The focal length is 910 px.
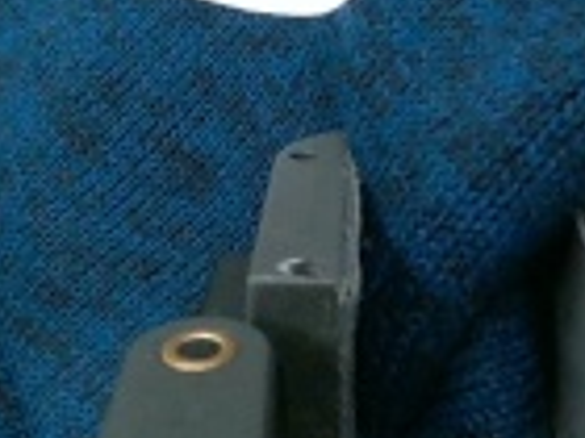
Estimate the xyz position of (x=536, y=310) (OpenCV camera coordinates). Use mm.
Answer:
(23, 9, 87)

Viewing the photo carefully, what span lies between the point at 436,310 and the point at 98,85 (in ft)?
0.213

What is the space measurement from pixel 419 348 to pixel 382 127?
21 mm

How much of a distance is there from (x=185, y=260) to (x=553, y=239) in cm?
4.7

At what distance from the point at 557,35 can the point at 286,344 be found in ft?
0.114

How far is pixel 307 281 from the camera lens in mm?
68

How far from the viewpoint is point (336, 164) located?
0.088m

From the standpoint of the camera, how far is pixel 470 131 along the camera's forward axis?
8.0cm

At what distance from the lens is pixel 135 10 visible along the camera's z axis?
0.416ft

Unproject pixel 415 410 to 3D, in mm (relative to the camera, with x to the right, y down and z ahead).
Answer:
(12, 18, 87)

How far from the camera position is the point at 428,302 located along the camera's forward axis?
0.083m

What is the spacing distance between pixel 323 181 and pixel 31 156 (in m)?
0.062

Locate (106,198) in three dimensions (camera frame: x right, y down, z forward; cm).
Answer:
(-2.4, -0.3, 11.9)

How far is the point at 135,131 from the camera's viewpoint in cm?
11.9

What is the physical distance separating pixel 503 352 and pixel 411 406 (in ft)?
0.033

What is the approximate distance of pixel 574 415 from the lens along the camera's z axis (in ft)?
0.265

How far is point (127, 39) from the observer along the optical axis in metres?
0.126

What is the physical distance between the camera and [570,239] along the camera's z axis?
7.9 cm
